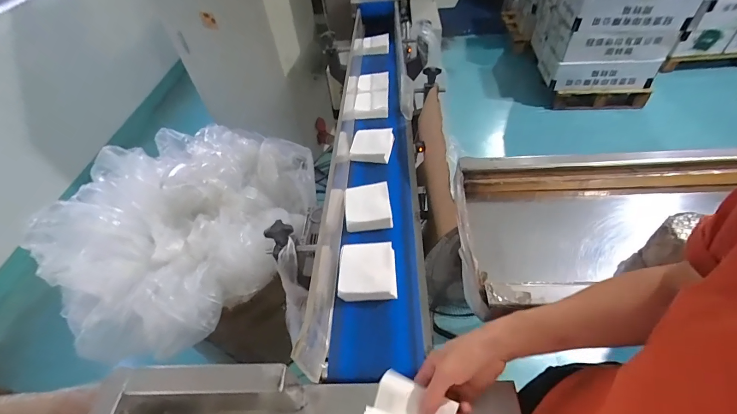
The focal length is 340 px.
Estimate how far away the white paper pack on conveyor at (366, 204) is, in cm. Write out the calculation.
Edge pixels: (344, 211), (390, 205)
True size ≈ 9.4 cm
Size in pixels = sqrt((390 - 344)^2 + (211 - 205)^2) = 46 px
Depth = focal length * true size / size in pixels = 340 * 9.4 / 46 = 69.5 cm
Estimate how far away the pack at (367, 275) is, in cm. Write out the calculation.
Edge pixels: (365, 243), (365, 301)
True size ≈ 10.1 cm
Size in pixels = 301 - 243 = 58 px
Depth = focal length * true size / size in pixels = 340 * 10.1 / 58 = 59.2 cm
